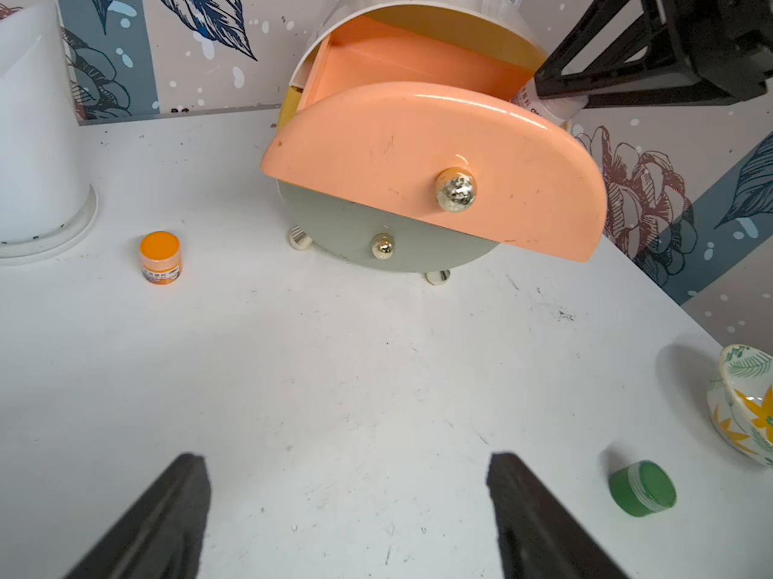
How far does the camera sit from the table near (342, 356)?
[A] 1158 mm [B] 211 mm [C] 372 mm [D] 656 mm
[C]
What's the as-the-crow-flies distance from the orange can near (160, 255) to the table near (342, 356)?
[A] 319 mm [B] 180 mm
[B]
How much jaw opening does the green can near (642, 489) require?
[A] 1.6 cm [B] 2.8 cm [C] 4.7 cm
[C]
